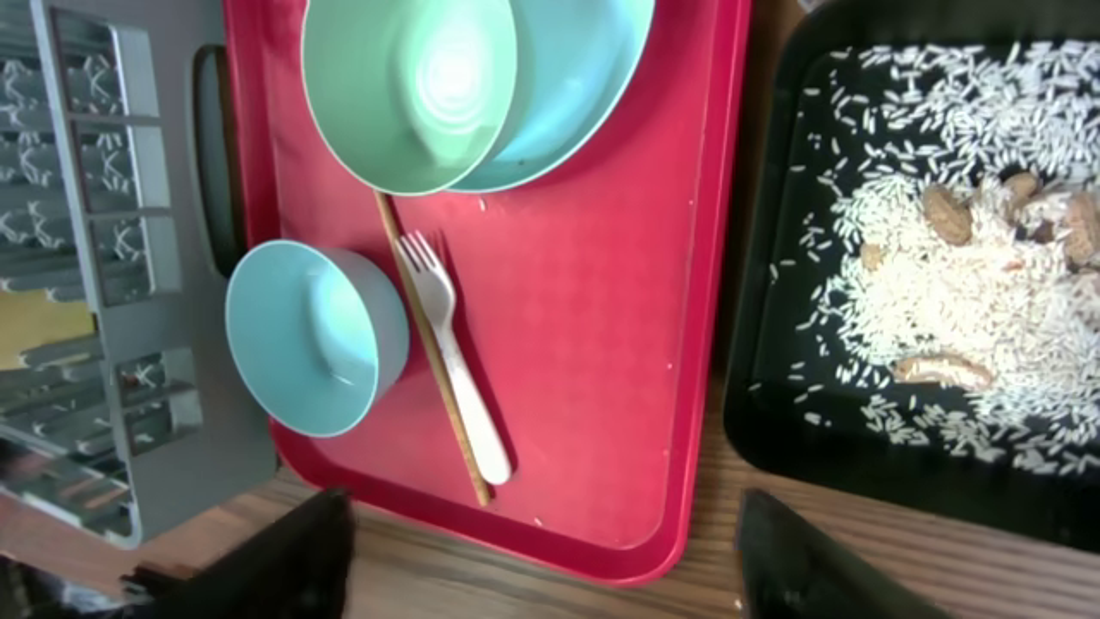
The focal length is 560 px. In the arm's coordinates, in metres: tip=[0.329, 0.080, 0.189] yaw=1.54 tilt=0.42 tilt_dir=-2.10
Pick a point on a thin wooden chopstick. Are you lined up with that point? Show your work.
Thin wooden chopstick: at (452, 413)
Spot straight below the gripper: (693, 298)
Gap right in the picture ≈ -0.138 m
Gap up in the picture ≈ -0.085 m
Picture right, in the arm's axes = (cos(yaw), sin(yaw)) = (cos(1.54), sin(1.54)) = (0.031, 1.000)
Picture up, in the arm's axes = (-sin(yaw), cos(yaw)) = (-1.000, 0.031)
Move = gap right · picture right + gap up · picture up = -0.138 · (0.031, 1.000) + (-0.085) · (-1.000, 0.031) = (0.081, -0.141) m
New position = tip + move = (0.329, 0.080) + (0.081, -0.141) = (0.410, -0.061) m
Distance to move = √(0.081² + (-0.141)²) = 0.163 m
Lined up (within 0.02 m)? 0.163 ≥ 0.02, so no
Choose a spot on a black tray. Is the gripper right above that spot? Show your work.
Black tray: at (843, 458)
Spot straight below the gripper: (693, 298)
Gap right in the picture ≈ 0.072 m
Gap up in the picture ≈ -0.068 m
Picture right, in the arm's axes = (cos(yaw), sin(yaw)) = (cos(1.54), sin(1.54)) = (0.031, 1.000)
Picture up, in the arm's axes = (-sin(yaw), cos(yaw)) = (-1.000, 0.031)
Move = gap right · picture right + gap up · picture up = 0.072 · (0.031, 1.000) + (-0.068) · (-1.000, 0.031) = (0.070, 0.070) m
New position = tip + move = (0.329, 0.080) + (0.070, 0.070) = (0.399, 0.150) m
Distance to move = √(0.070² + 0.070²) = 0.099 m
Lined up (within 0.02 m)? 0.099 ≥ 0.02, so no
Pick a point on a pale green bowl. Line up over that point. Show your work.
Pale green bowl: at (406, 59)
Spot straight below the gripper: (693, 298)
Gap right in the picture ≈ -0.161 m
Gap up in the picture ≈ 0.117 m
Picture right, in the arm's axes = (cos(yaw), sin(yaw)) = (cos(1.54), sin(1.54)) = (0.031, 1.000)
Picture up, in the arm's axes = (-sin(yaw), cos(yaw)) = (-1.000, 0.031)
Move = gap right · picture right + gap up · picture up = -0.161 · (0.031, 1.000) + 0.117 · (-1.000, 0.031) = (-0.122, -0.157) m
New position = tip + move = (0.329, 0.080) + (-0.122, -0.157) = (0.207, -0.077) m
Distance to move = √((-0.122)² + (-0.157)²) = 0.199 m
Lined up to begin with (within 0.02 m)? 0.199 ≥ 0.02, so no
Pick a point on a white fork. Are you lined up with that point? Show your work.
White fork: at (430, 275)
Spot straight below the gripper: (693, 298)
Gap right in the picture ≈ -0.150 m
Gap up in the picture ≈ -0.001 m
Picture right, in the arm's axes = (cos(yaw), sin(yaw)) = (cos(1.54), sin(1.54)) = (0.031, 1.000)
Picture up, in the arm's axes = (-sin(yaw), cos(yaw)) = (-1.000, 0.031)
Move = gap right · picture right + gap up · picture up = -0.150 · (0.031, 1.000) + (-0.001) · (-1.000, 0.031) = (-0.004, -0.150) m
New position = tip + move = (0.329, 0.080) + (-0.004, -0.150) = (0.325, -0.070) m
Distance to move = √((-0.004)² + (-0.150)²) = 0.150 m
Lined up (within 0.02 m)? 0.150 ≥ 0.02, so no
